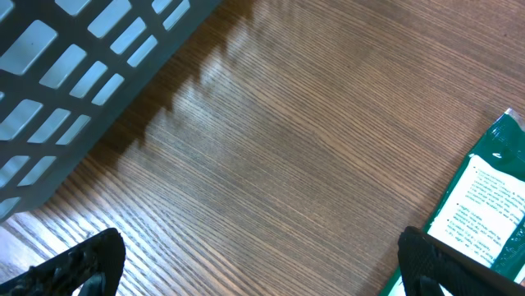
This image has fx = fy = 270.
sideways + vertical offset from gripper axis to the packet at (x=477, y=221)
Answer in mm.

right by 164 millimetres / down by 67 millimetres

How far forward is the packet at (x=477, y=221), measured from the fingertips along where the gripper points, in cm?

around 8.6 centimetres

